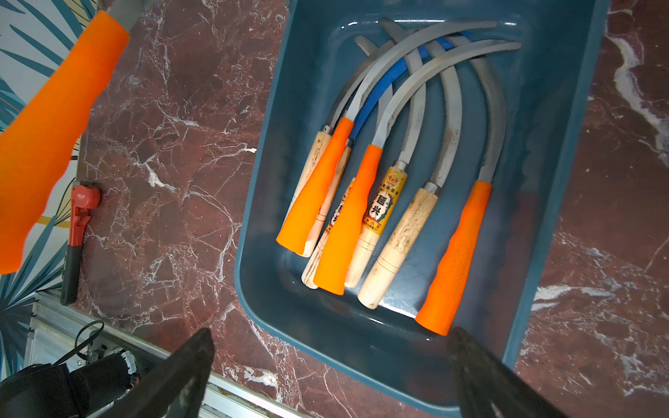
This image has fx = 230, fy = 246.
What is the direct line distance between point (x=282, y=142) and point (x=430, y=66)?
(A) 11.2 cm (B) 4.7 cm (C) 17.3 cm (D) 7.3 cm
(C) 17.3 cm
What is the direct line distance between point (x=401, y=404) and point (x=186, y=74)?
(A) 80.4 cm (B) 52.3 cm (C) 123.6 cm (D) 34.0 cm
(B) 52.3 cm
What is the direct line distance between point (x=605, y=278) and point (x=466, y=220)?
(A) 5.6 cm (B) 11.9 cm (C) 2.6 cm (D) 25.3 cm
(B) 11.9 cm
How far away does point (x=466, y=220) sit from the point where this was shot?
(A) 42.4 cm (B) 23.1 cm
(B) 23.1 cm
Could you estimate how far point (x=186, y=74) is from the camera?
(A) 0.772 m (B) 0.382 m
(B) 0.382 m
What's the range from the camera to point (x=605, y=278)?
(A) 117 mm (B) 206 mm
(B) 206 mm
